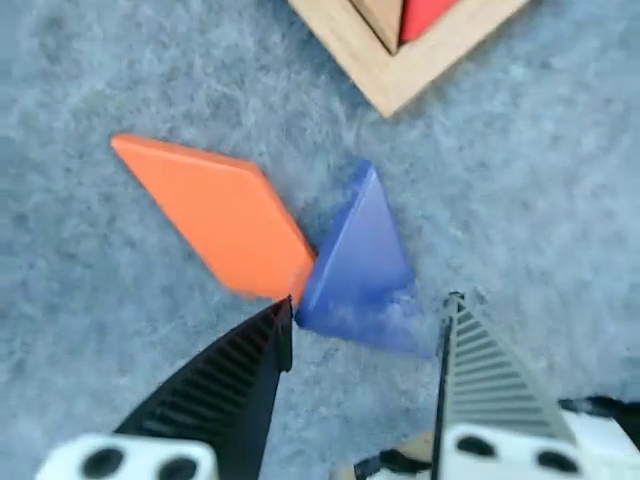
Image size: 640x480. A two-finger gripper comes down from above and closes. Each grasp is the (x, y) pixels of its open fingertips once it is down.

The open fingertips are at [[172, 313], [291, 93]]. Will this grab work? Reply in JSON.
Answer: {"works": true}

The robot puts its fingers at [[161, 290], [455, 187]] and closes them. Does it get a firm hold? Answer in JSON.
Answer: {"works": true}

